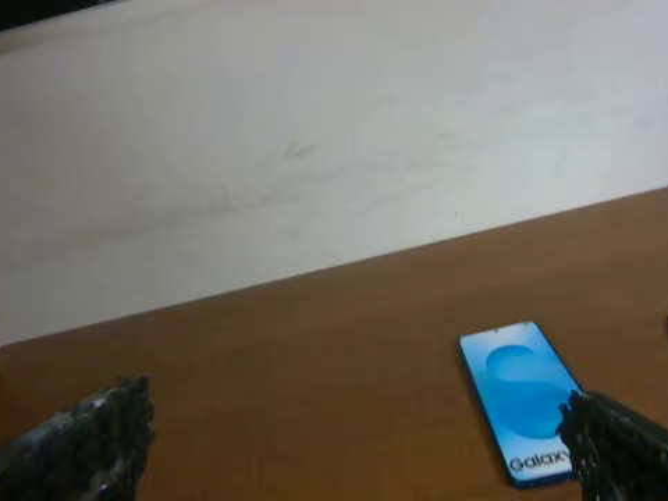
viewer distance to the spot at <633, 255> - 47.4 cm
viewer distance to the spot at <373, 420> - 37.0 cm
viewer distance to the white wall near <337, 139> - 58.3 cm
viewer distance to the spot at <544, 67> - 54.2 cm
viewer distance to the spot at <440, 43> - 53.5 cm
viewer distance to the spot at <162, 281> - 66.7 cm
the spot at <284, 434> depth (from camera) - 38.6 cm
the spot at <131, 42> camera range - 54.6 cm
